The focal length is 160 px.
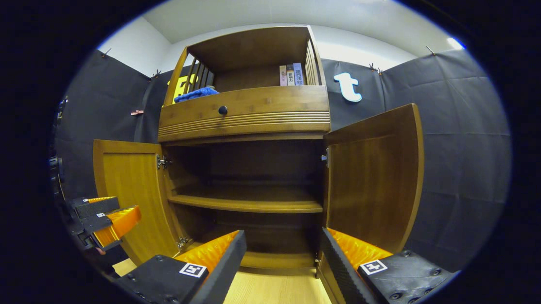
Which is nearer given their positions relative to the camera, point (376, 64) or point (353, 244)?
point (353, 244)

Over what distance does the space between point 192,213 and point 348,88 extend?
1280 millimetres

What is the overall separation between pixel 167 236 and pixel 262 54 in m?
1.028

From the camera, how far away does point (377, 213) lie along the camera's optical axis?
0.505 feet

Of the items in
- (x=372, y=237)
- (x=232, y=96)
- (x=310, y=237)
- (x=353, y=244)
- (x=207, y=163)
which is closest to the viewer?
(x=353, y=244)

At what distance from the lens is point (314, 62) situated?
19.75 inches

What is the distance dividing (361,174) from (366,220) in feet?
0.269

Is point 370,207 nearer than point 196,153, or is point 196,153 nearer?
point 370,207

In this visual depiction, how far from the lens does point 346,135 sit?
258 millimetres

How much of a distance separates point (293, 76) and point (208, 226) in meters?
0.971

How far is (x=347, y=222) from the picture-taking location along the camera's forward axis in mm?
242

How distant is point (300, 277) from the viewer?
0.423 meters

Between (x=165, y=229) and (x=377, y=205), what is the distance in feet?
2.064

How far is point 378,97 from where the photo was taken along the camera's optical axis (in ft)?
3.022

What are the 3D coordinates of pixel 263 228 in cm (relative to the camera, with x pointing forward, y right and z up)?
(76.1, -4.4, -47.9)

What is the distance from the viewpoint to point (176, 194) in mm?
521

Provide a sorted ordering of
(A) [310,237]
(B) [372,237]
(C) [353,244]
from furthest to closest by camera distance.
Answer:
(A) [310,237] > (B) [372,237] > (C) [353,244]

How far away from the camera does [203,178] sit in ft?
2.458

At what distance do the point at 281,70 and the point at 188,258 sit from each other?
791mm

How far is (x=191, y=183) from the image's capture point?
64.4 cm

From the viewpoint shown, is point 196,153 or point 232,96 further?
point 196,153

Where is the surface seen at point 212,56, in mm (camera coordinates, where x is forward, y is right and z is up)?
(649, -322, 588)

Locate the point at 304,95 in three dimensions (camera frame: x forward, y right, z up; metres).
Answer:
(0.400, 0.092, 0.180)
